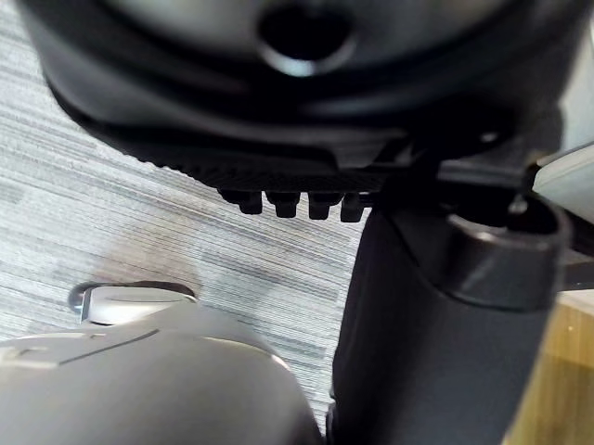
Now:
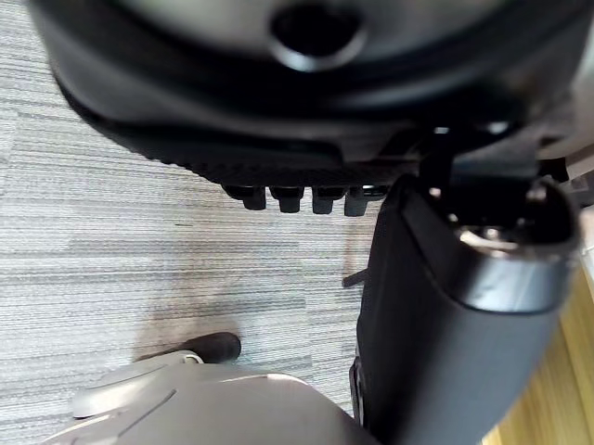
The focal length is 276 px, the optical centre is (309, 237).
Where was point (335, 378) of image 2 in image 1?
hidden
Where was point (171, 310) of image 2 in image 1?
[218, 257]
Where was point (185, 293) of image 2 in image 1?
[235, 246]
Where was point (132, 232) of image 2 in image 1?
hidden
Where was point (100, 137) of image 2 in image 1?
hidden
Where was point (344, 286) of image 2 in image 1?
hidden
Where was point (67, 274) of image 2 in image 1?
[144, 194]
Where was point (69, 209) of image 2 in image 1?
hidden
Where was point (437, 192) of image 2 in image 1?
moved
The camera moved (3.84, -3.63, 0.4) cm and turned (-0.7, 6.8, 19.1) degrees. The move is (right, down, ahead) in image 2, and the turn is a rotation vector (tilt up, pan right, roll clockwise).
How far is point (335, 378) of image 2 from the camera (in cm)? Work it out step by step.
Same point in image 1: hidden, so can't triangulate
Estimated depth ≈ 58.2 cm
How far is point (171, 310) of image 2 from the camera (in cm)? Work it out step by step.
Same point in image 1: (218, 257)
Lens distortion: small
Without the rotation = (218, 257) rotated by (0.7, -6.8, -19.1) degrees = (193, 290)
Disparity in x = 193 - 171 = 22 px
Pixels from centre = 193 - 309 = -116 px
Depth = (focal length * move right - pixels from centre * move ahead) / disparity = (276 * 3.84 - (-116) * 0.4) / 22 = (1059.84 - (-46.4)) / 22 = 1106.24 / 22 = 50.3 cm
